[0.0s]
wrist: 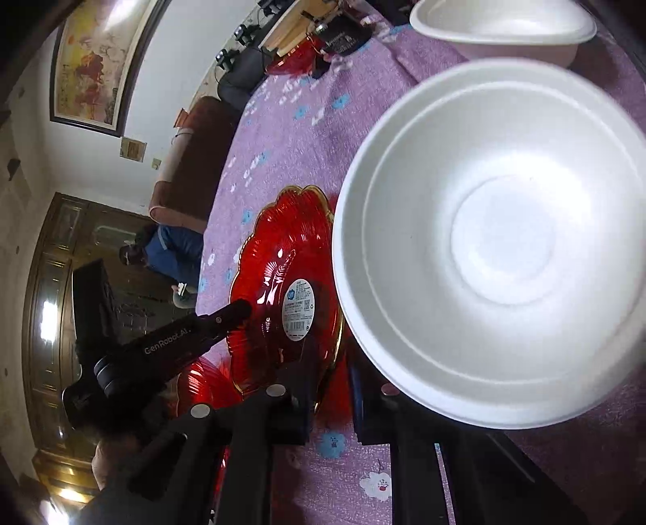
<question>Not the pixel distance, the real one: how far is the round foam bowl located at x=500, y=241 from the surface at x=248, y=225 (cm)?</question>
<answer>Around 26.9 cm, point to point.</answer>
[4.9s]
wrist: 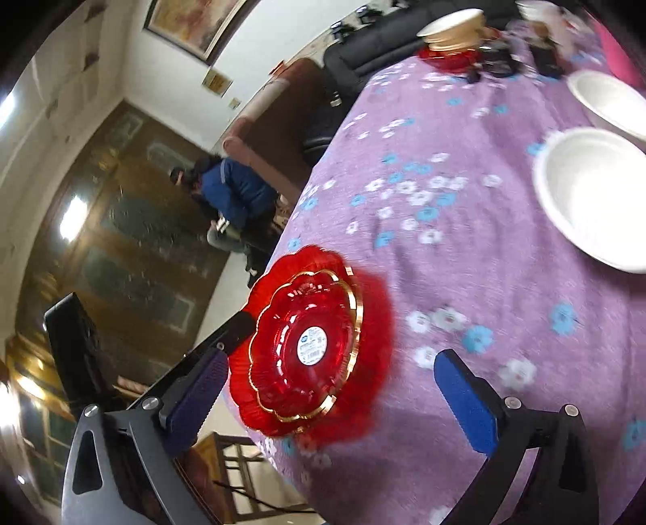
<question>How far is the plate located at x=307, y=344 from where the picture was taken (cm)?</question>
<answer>Roughly 26.8 cm from the viewpoint.</answer>
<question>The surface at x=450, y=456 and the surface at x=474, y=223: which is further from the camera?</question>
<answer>The surface at x=474, y=223 is deeper.</answer>
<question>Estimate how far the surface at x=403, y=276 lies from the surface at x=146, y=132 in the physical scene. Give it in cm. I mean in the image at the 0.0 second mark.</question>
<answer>Around 249.7 cm.</answer>
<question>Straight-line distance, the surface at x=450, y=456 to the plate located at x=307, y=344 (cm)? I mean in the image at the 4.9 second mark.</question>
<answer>Estimated: 18.6 cm.</answer>
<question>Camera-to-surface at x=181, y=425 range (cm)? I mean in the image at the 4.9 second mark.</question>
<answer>Roughly 6.1 cm.</answer>
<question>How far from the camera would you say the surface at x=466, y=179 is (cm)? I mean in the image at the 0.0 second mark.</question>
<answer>Roughly 9.8 cm from the viewpoint.</answer>
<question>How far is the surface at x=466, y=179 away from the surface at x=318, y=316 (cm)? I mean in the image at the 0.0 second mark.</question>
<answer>About 11.5 cm.</answer>
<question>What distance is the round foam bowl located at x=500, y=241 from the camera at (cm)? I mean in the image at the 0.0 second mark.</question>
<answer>Roughly 8.9 cm.</answer>
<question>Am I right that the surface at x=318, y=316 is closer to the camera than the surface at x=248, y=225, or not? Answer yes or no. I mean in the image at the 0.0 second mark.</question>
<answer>Yes</answer>
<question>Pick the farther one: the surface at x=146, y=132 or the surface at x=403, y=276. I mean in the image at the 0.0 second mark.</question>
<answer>The surface at x=146, y=132.</answer>
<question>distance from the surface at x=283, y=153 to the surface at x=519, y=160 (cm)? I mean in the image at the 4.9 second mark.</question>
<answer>It's about 133.9 cm.</answer>
